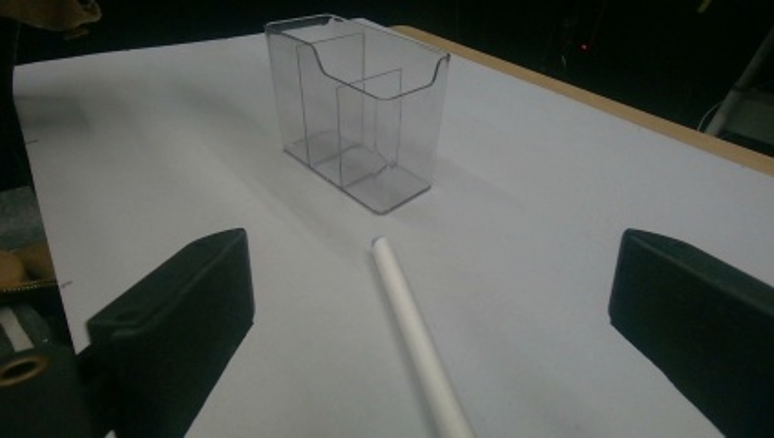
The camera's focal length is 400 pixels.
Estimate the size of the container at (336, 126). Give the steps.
Actual size ≈ 12.3 cm
Edges: (337, 186), (360, 24)
Size in the image = √((360 - 337)² + (186 - 24)²) = 164 px
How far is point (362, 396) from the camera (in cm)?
18.1
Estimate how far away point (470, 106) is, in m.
0.440
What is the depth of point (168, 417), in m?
0.059
